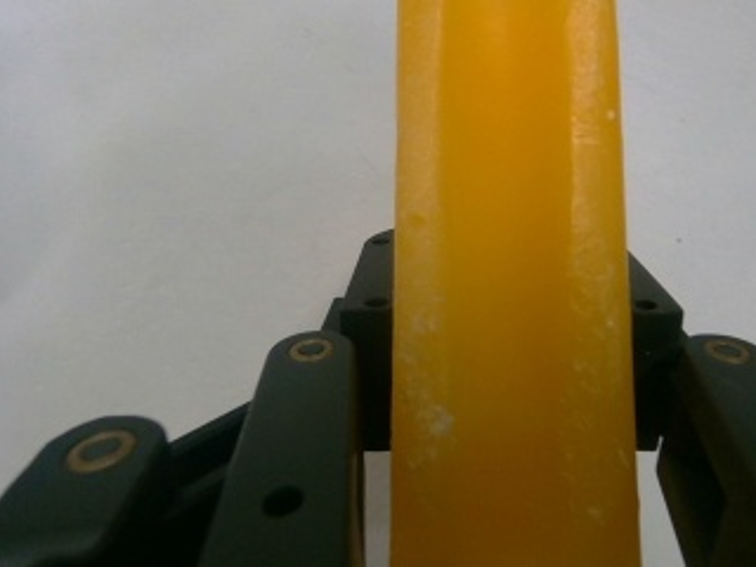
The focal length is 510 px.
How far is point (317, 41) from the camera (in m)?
0.164
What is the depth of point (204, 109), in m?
0.153
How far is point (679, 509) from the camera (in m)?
0.076
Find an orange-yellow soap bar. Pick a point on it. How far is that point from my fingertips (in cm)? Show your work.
Where the fingertips would meet: pixel (501, 292), depth ≈ 11.2 cm
Orange-yellow soap bar: pixel (516, 457), depth ≈ 7.0 cm
Forward = object depth - fingertip depth = 7.0 - 11.2 = -4.2 cm
Right of the fingertips ≈ -0.2 cm
Down from the fingertips ≈ 2.2 cm
Total distance = sqrt(forward^2 + right^2 + down^2) = sqrt((-4.2)^2 + (-0.2)^2 + 2.2^2) = 4.7 cm
